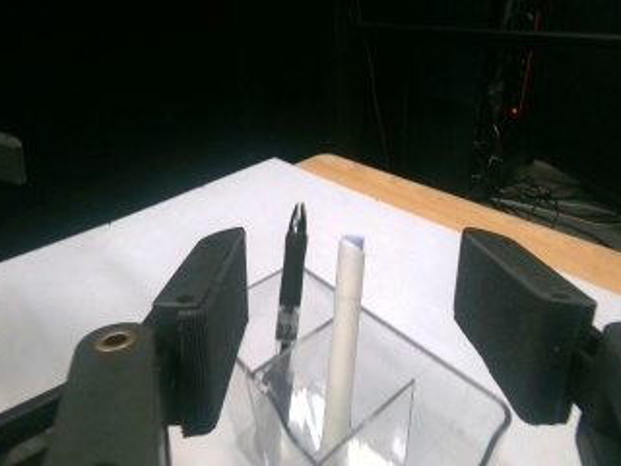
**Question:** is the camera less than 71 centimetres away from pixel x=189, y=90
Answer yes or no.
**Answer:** No.

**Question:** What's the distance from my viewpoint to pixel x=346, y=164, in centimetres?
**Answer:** 65.1 centimetres.

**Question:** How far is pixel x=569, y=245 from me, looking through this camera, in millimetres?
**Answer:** 437 millimetres.

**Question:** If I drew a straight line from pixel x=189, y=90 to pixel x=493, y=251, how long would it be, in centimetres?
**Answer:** 111.2 centimetres.

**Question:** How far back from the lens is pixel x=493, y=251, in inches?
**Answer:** 3.4 inches.

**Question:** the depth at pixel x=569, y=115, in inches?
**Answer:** 68.5 inches.

